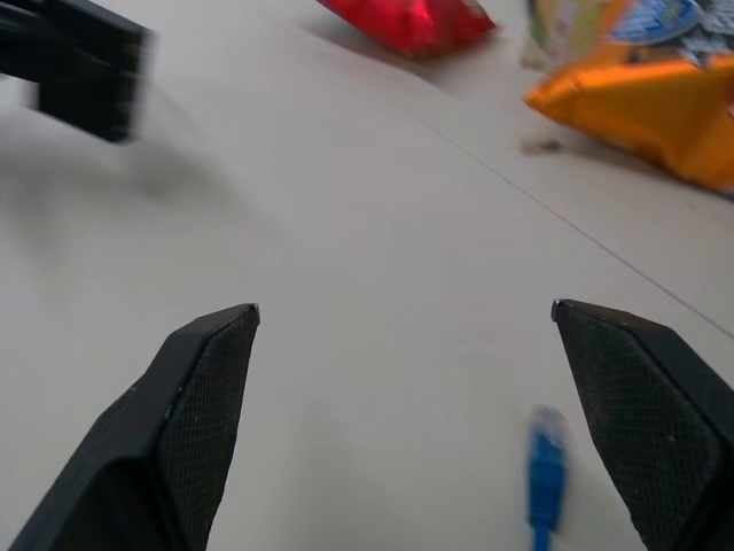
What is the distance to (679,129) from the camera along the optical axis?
10.53 inches

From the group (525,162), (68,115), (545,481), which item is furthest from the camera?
(525,162)

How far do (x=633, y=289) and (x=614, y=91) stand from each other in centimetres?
12.3

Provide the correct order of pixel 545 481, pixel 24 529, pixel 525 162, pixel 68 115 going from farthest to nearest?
1. pixel 525 162
2. pixel 68 115
3. pixel 545 481
4. pixel 24 529

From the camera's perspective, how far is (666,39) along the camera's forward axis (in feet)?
0.85

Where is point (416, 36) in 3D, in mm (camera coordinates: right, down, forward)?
(44, -189, 354)

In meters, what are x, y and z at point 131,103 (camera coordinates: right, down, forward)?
(-0.111, -0.083, 0.217)

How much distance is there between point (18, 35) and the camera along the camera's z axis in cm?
18.5

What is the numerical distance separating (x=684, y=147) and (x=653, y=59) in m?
0.06

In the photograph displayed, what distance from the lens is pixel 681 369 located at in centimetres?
6.7

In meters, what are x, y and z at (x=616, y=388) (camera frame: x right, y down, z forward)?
(0.044, 0.020, 0.078)

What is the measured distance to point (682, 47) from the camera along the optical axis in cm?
25.3

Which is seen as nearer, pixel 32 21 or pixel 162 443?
pixel 162 443

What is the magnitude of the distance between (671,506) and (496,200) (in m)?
0.23

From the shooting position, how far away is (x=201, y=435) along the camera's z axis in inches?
2.70

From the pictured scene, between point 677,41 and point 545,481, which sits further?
point 677,41

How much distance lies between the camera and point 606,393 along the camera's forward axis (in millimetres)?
81

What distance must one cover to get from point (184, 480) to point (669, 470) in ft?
0.23

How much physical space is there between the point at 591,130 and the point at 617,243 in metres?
0.08

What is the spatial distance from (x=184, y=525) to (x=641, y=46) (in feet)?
1.06

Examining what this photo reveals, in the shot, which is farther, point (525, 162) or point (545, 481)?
point (525, 162)

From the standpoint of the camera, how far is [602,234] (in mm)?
257

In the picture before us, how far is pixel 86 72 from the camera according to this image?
7.91 inches
